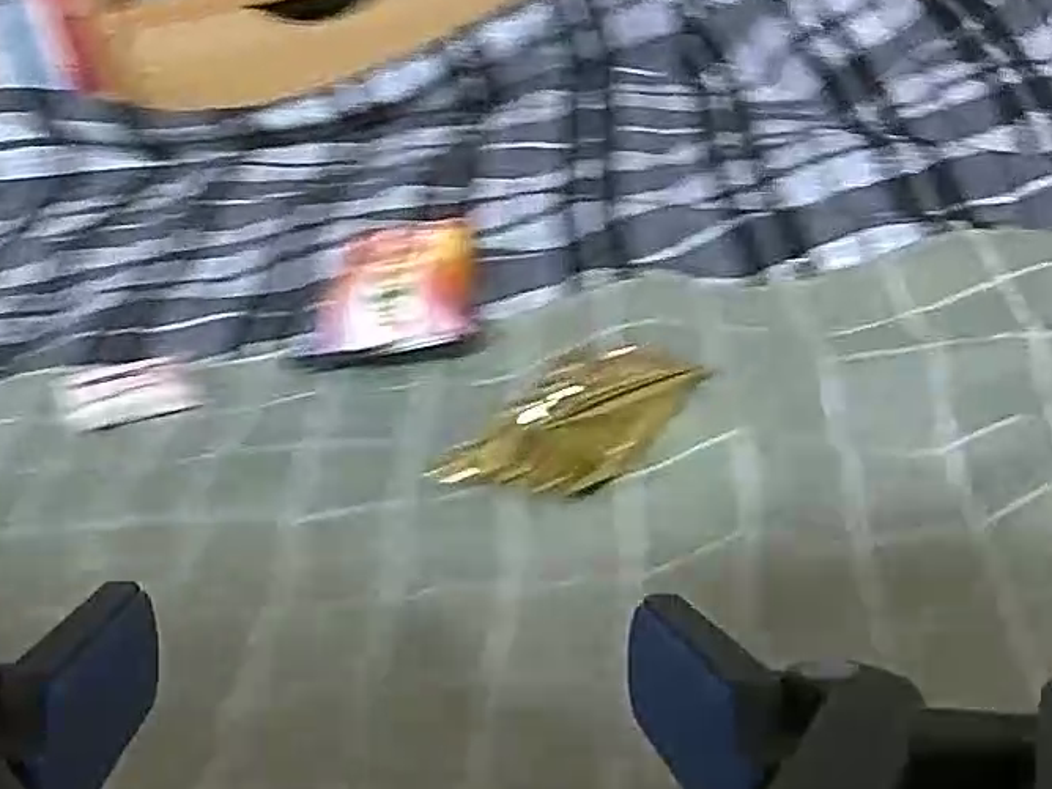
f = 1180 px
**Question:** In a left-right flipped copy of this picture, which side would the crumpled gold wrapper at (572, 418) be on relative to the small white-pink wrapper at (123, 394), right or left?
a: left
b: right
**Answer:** a

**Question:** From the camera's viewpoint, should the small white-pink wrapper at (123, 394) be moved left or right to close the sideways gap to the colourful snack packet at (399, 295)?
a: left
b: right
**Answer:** b

